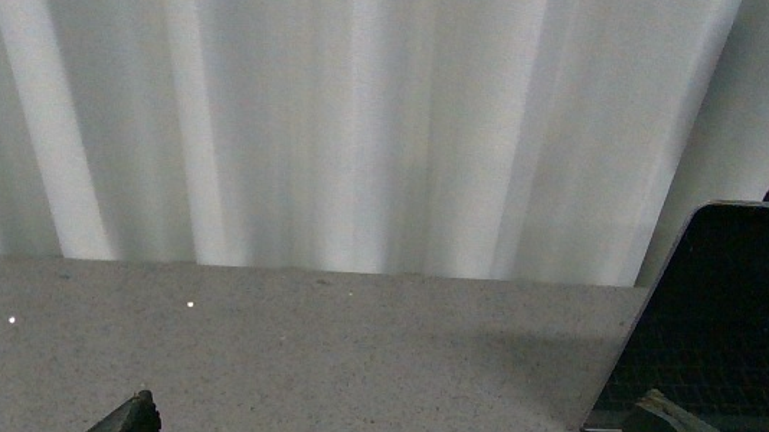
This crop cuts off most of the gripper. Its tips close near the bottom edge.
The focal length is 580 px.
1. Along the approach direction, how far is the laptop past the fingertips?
Around 0.234 m to go.
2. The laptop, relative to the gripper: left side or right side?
Right, as far as I can tell.
